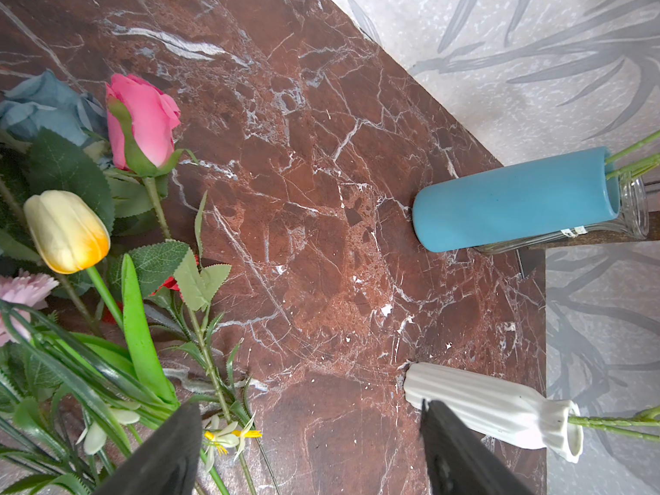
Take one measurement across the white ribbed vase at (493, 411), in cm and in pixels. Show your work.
True size ~ 5.8 cm
Edge pixels: (486, 434), (504, 380)
Size in the image = sqrt((504 - 486)**2 + (434 - 380)**2) = 57 px
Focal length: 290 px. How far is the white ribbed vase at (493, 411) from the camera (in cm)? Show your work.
Distance from the camera = focal length * true size / size in the image = 290 * 5.8 / 57 = 29.5 cm
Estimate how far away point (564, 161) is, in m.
0.312
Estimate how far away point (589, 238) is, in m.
0.574
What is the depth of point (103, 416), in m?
0.149
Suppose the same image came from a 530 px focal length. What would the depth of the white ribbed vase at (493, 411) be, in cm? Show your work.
Distance from the camera = focal length * true size / size in the image = 530 * 5.8 / 57 = 53.9 cm
